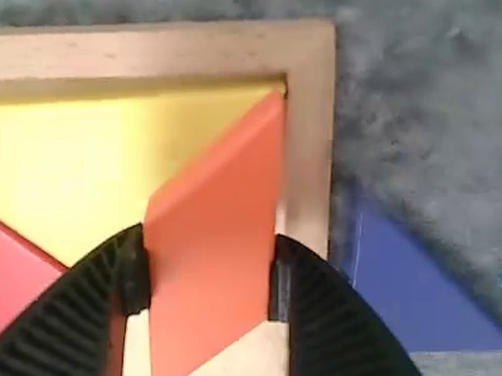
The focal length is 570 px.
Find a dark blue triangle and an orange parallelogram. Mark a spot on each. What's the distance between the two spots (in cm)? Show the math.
Dark blue triangle: pixel (401, 292), depth ≈ 14.4 cm
Orange parallelogram: pixel (213, 228), depth ≈ 11.5 cm
Offset across the image ≈ 5.1 cm
Depth offset = 14.4 - 11.5 = 2.9 cm
Straight-line distance = √(offset across the image² + depth offset²) = √(5.1² + 2.9²) = 5.9 cm
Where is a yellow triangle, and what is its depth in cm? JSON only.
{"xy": [57, 154], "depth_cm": 13.1}
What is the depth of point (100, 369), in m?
0.087
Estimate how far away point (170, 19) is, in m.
0.127
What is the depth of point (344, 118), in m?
0.133
